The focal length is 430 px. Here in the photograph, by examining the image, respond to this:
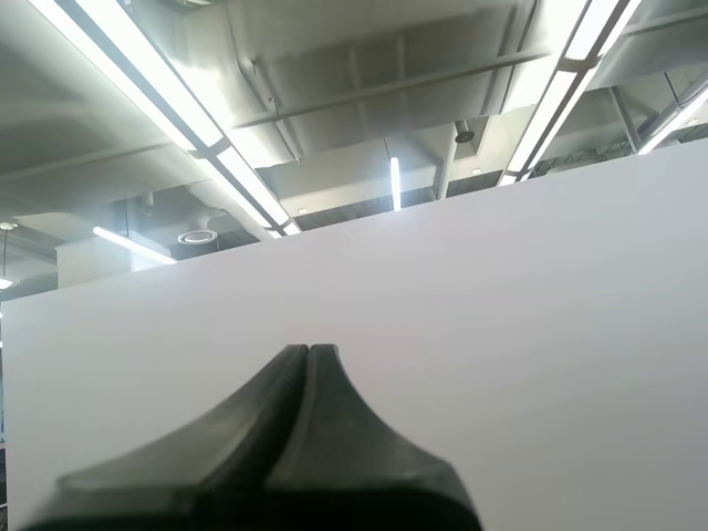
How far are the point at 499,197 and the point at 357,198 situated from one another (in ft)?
12.05

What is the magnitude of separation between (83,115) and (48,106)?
13.2cm

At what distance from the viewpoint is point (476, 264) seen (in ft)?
1.60

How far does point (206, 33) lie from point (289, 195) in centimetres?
201.2

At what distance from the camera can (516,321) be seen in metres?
0.47

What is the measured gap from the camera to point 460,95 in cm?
224.6

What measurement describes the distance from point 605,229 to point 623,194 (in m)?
0.05

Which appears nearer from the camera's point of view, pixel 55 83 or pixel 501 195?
pixel 501 195

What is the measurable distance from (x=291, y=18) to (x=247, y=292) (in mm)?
1710

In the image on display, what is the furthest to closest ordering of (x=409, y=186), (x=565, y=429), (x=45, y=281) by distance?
(x=45, y=281) → (x=409, y=186) → (x=565, y=429)

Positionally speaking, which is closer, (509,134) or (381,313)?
(381,313)

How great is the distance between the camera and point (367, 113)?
7.446 feet

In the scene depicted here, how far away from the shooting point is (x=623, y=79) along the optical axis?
231.6 cm

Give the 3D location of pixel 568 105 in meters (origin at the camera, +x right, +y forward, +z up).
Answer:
(1.059, 2.194, 0.816)

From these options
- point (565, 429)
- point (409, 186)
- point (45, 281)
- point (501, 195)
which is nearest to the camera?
point (565, 429)

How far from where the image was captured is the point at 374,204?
15.064ft

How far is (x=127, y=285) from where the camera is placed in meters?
0.54

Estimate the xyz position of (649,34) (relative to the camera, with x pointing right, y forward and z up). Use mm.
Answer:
(1359, 2010, 1084)

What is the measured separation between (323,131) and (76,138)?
4.015 ft

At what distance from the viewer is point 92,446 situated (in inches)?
20.15

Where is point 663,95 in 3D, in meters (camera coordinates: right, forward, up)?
(2.500, 3.533, 1.400)

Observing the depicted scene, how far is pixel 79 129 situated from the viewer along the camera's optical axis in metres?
2.04

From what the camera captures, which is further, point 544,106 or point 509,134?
point 509,134
